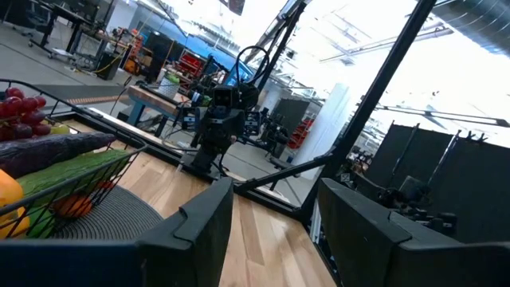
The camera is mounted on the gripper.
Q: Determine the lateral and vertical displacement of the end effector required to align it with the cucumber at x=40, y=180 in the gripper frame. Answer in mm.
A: left: 245, down: 74
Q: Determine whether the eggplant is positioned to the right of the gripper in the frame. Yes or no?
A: no
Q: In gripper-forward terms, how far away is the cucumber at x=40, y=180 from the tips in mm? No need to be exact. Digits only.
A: 149
